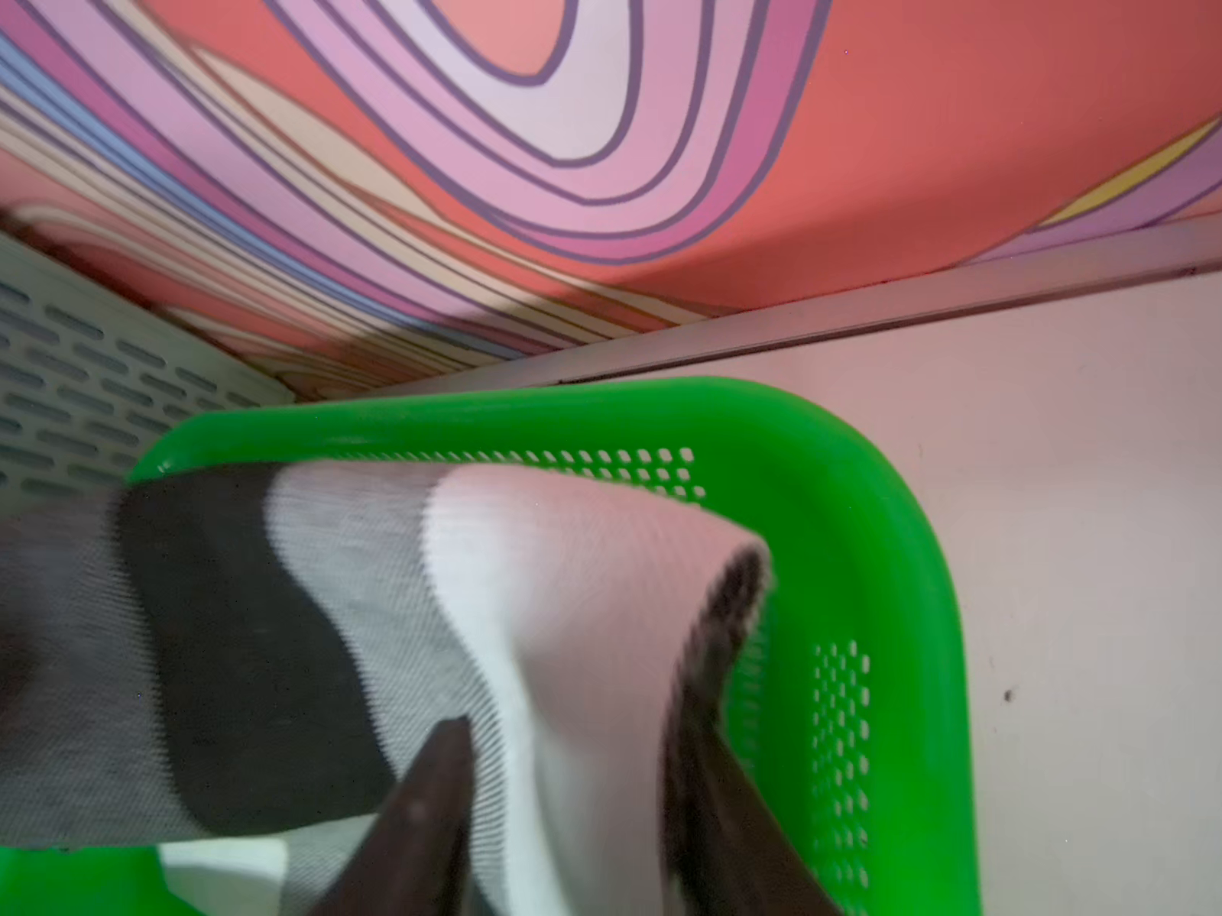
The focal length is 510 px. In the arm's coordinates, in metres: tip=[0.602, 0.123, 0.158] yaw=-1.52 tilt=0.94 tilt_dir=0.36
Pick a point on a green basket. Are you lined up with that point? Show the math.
Green basket: pixel (845, 698)
Spot straight below the gripper: (714, 723)
Error right in the picture ≈ 0.048 m
Error up in the picture ≈ 0.009 m
Picture right, in the arm's axes = (cos(yaw), sin(yaw)) = (cos(-1.52), sin(-1.52)) = (0.051, -0.999)
Picture up, in the arm's axes = (-sin(yaw), cos(yaw)) = (0.999, 0.051)
Move = error right × picture right + error up × picture up = 0.048 × (0.051, -0.999) + 0.009 × (0.999, 0.051) = (0.011, -0.047) m
New position = tip + move = (0.602, 0.123) + (0.011, -0.047) = (0.613, 0.076) m
Length of the move = √(0.011² + (-0.047)²) = 0.048 m
Lined up (within 0.02 m)? 0.048 ≥ 0.02, so no
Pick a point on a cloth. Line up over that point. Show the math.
Cloth: pixel (213, 641)
Spot straight below the gripper: (714, 723)
Error right in the picture ≈ -0.127 m
Error up in the picture ≈ 0.021 m
Picture right, in the arm's axes = (cos(yaw), sin(yaw)) = (cos(-1.52), sin(-1.52)) = (0.051, -0.999)
Picture up, in the arm's axes = (-sin(yaw), cos(yaw)) = (0.999, 0.051)
Move = error right × picture right + error up × picture up = -0.127 × (0.051, -0.999) + 0.021 × (0.999, 0.051) = (0.015, 0.128) m
New position = tip + move = (0.602, 0.123) + (0.015, 0.128) = (0.617, 0.251) m
Length of the move = √(0.015² + 0.128²) = 0.129 m
Lined up before the move (within 0.02 m)? 0.129 ≥ 0.02, so no
